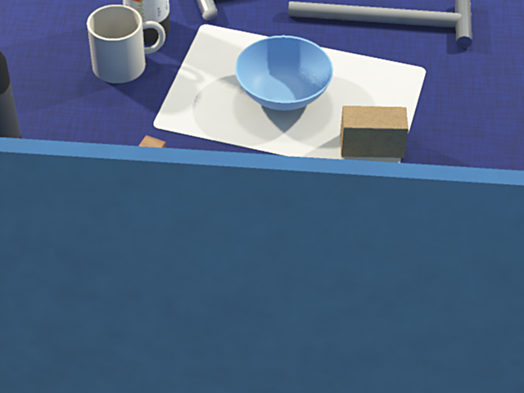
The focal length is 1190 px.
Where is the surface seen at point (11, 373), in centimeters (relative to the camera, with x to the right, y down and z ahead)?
(-32.3, 22.9, 153.9)

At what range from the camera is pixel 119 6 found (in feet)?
6.367

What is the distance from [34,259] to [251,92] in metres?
0.613

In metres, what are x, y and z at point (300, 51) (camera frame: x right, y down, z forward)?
(0.064, -0.239, 1.959)

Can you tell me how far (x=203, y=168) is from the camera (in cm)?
121.8

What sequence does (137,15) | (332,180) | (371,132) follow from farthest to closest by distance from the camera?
(137,15) > (371,132) > (332,180)

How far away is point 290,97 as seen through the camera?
76.00 inches

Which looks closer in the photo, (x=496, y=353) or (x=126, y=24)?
(x=496, y=353)

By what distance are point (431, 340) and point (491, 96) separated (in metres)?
0.652

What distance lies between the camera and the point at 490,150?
1866mm

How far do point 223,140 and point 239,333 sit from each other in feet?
1.654

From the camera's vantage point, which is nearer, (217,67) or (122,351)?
(122,351)

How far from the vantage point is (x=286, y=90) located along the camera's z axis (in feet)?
6.366

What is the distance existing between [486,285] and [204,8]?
90.3 cm

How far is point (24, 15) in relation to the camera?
2.063m

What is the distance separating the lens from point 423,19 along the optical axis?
2.042 metres

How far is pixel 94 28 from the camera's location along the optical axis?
194.6 centimetres
